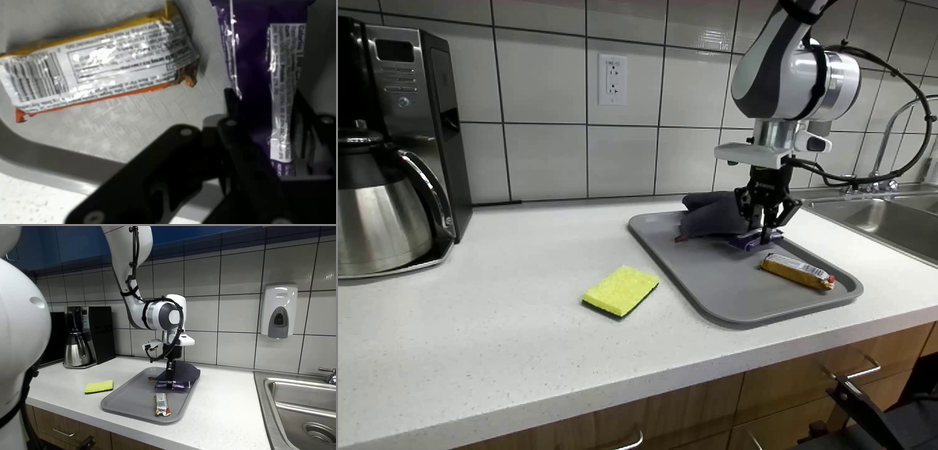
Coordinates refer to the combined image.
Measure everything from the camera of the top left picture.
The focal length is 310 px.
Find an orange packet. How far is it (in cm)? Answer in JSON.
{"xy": [100, 63], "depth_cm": 16.8}
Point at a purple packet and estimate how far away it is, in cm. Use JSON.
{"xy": [253, 39], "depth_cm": 14.0}
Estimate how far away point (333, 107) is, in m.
0.195
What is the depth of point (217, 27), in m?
0.186
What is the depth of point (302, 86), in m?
0.193
